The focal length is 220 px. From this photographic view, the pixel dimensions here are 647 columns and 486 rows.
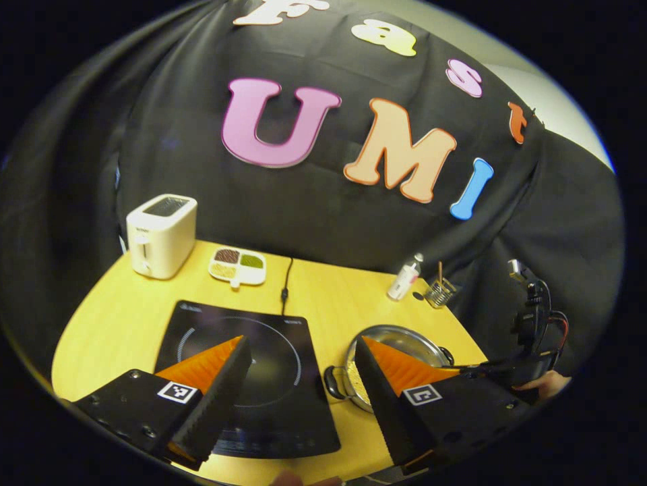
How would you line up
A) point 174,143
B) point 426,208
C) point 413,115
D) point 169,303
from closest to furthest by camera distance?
point 169,303
point 174,143
point 413,115
point 426,208

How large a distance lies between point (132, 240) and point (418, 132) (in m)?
0.813

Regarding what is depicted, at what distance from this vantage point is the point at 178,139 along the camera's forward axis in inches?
16.88

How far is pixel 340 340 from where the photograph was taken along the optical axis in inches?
17.34

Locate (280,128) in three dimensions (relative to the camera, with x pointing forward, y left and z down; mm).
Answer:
(482, 105, -339)

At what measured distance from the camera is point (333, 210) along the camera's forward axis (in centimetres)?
62.9

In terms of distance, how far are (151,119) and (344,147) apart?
576 millimetres

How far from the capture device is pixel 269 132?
48.1 cm

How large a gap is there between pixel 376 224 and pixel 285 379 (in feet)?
1.836

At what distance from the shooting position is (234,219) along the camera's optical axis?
58.4 cm

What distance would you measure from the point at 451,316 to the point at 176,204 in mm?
990

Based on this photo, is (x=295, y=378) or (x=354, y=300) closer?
(x=295, y=378)

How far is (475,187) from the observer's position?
2.133 ft

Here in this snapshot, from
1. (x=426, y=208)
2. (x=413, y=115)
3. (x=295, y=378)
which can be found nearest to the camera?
(x=295, y=378)

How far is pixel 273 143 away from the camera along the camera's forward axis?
0.499m

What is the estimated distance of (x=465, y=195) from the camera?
2.165 feet

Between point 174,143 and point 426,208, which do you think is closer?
point 174,143

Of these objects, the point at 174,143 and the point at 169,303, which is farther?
the point at 174,143

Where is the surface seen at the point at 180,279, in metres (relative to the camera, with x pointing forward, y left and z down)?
(0.421, 0.333, 0.098)

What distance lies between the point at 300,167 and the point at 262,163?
10.4cm

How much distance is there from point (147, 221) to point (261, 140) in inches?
14.13

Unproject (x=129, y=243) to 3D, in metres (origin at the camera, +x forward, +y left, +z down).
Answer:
(0.321, 0.412, -0.001)

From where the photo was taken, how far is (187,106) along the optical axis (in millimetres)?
384
